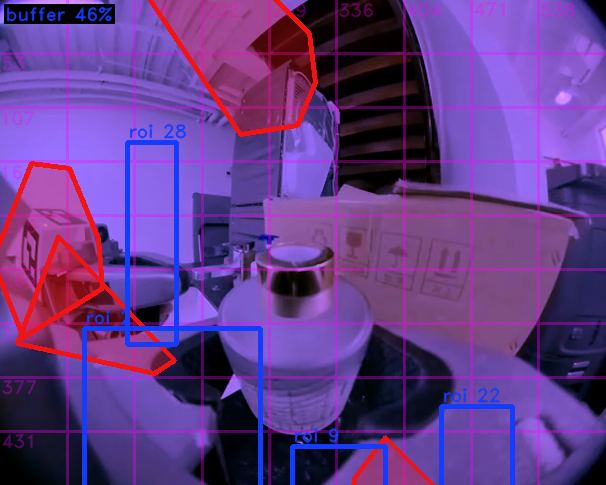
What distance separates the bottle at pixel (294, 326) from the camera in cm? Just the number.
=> 5.4
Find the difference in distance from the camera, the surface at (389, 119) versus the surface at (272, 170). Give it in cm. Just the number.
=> 57.5
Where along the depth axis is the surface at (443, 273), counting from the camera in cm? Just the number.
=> 15.7
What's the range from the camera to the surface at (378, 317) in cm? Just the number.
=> 22.2
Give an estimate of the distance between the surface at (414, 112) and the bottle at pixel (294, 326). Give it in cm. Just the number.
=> 206.1
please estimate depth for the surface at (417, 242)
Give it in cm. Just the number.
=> 17.1
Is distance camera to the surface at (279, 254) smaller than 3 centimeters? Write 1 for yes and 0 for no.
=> 0
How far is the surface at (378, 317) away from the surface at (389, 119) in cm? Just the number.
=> 196.4
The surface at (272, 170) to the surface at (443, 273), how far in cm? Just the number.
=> 78.8
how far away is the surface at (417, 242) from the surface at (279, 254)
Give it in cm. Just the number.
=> 18.1
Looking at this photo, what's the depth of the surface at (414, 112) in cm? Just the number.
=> 116.6
